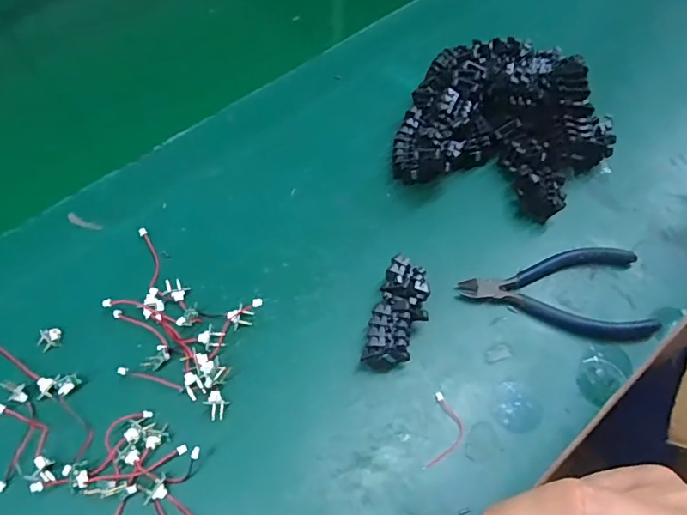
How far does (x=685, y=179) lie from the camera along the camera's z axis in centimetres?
37.9

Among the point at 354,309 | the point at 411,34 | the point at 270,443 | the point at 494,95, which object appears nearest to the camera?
the point at 270,443

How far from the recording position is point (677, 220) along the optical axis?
1.181 ft

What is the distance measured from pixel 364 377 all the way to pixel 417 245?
98mm

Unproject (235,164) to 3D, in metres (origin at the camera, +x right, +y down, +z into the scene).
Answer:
(-0.084, -0.073, 0.391)

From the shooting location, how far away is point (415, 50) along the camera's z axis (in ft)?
1.54

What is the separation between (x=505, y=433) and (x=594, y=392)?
62mm

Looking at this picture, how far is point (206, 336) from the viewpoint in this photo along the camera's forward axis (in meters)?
0.31

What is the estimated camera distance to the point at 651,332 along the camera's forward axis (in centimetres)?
31.5

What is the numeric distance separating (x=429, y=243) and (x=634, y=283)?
0.14 m

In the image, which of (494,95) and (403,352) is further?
(494,95)

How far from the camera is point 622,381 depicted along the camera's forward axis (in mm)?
300

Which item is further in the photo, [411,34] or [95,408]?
[411,34]

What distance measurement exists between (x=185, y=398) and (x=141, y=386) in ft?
0.09

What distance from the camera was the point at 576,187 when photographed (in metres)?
0.37

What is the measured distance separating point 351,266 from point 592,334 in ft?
0.52

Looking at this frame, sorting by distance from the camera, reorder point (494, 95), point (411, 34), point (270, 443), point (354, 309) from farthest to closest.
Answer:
1. point (411, 34)
2. point (494, 95)
3. point (354, 309)
4. point (270, 443)

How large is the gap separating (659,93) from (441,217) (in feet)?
0.83

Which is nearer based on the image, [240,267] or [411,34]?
[240,267]

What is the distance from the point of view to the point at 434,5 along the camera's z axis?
503 mm

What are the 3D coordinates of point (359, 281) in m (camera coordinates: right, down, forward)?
(0.011, 0.016, 0.334)

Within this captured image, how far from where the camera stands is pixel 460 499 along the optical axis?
0.27 metres

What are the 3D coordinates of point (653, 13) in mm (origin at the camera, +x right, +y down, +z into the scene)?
(317, -250, 513)
